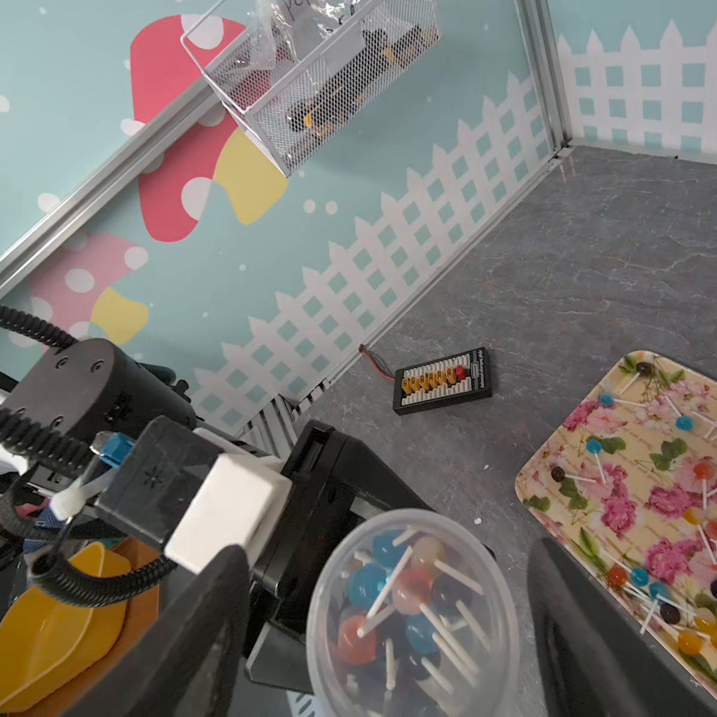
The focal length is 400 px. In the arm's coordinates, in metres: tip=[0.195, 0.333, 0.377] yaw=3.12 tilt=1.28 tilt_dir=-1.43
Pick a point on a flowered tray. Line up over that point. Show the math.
Flowered tray: pixel (625, 521)
Going straight down, the gripper lands at: (603, 713)
Gap right in the picture ~ 0.066 m
Gap up in the picture ~ 0.128 m
Picture right, in the arm's axes = (cos(yaw), sin(yaw)) = (cos(3.12), sin(3.12)) = (-1.000, 0.022)
Picture up, in the arm's axes = (-sin(yaw), cos(yaw)) = (-0.022, -1.000)
Move = gap right * picture right + gap up * picture up = 0.066 * (-1.000, 0.022) + 0.128 * (-0.022, -1.000) = (-0.069, -0.127) m
Target = tip + move = (0.195, 0.333) + (-0.069, -0.127) = (0.126, 0.206) m
Length of the move = sqrt((-0.069)**2 + (-0.127)**2) = 0.145 m
Lined up to begin with (within 0.02 m)? 0.145 >= 0.02, so no
